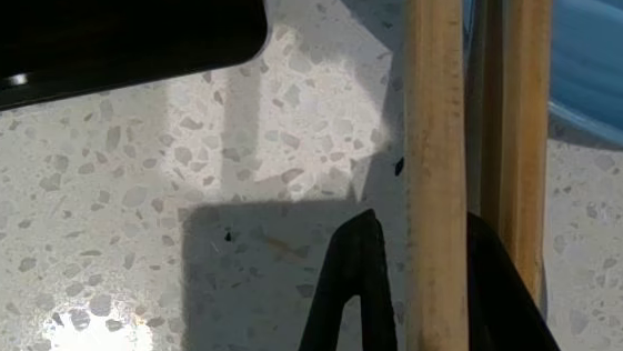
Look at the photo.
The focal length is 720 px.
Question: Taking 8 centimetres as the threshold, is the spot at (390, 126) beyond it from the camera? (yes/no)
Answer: Yes.

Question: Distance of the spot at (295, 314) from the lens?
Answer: 16.9 centimetres.

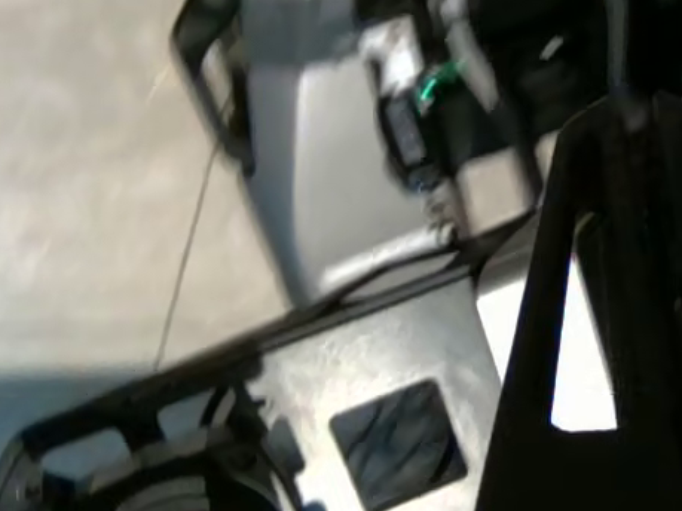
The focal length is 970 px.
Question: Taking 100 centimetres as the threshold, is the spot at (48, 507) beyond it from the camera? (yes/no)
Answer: No.

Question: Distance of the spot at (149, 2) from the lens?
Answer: 97.3 centimetres.

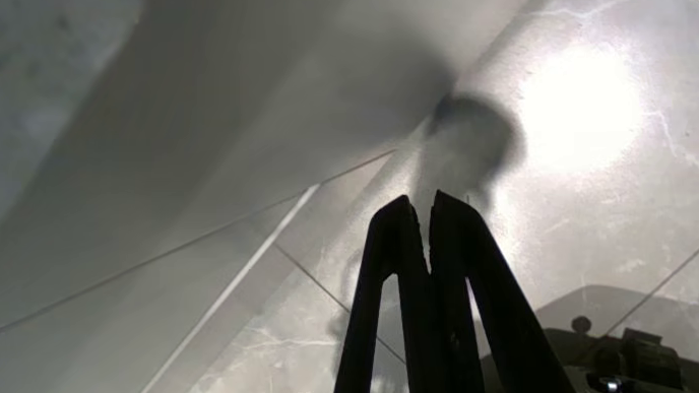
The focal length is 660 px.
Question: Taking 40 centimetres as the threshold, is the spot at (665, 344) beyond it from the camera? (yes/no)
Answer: Yes.

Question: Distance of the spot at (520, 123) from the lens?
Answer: 85.7 centimetres.

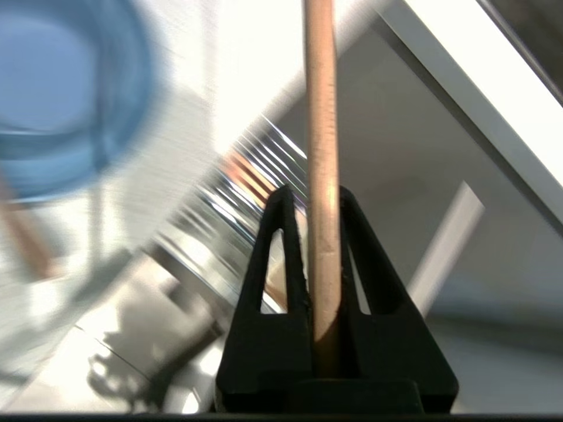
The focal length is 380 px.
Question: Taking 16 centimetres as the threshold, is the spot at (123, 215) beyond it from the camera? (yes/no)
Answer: Yes.

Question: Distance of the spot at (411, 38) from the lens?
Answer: 46.2 centimetres.

